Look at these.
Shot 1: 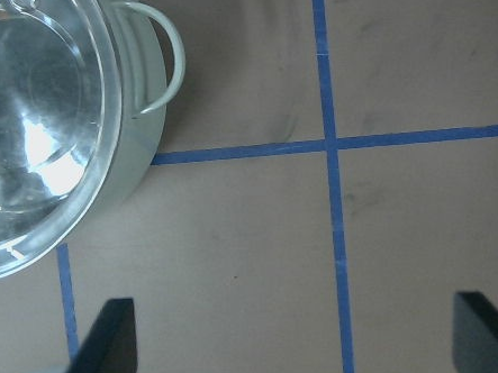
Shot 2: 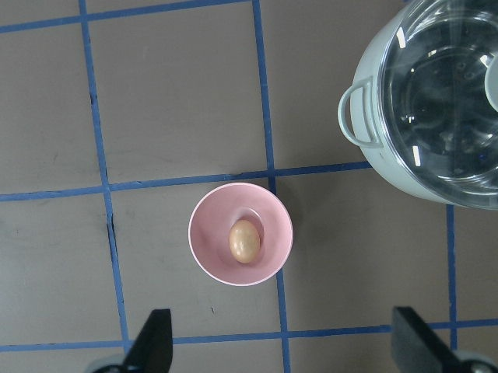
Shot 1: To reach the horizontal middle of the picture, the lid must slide right.
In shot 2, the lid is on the right.
